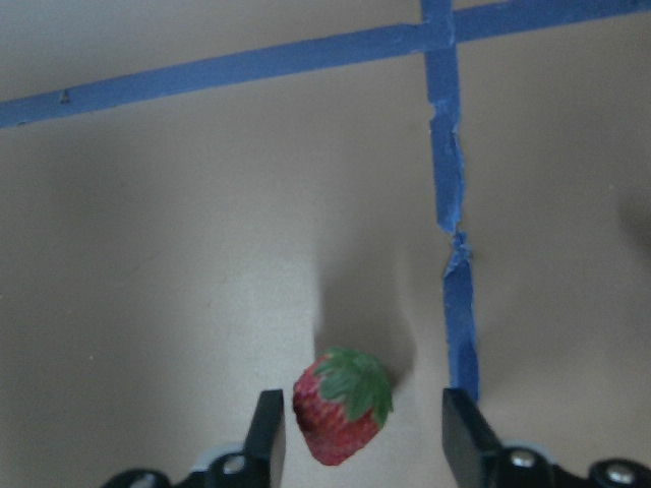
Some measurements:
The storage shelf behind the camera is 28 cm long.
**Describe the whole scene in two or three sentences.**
A red strawberry with green leaves lies on a plain greyish surface near the bottom of the view, between two dark gripper fingers. Strips of blue tape cross the surface, one running along the top and another, with torn edges, running down towards the right finger.

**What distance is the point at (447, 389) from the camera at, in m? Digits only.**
0.144

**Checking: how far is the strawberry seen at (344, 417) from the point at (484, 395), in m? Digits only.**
0.051

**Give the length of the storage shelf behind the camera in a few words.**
28 cm

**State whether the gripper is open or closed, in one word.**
Open

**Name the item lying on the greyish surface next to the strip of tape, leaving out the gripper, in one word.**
Strawberry

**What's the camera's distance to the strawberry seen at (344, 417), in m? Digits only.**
0.143

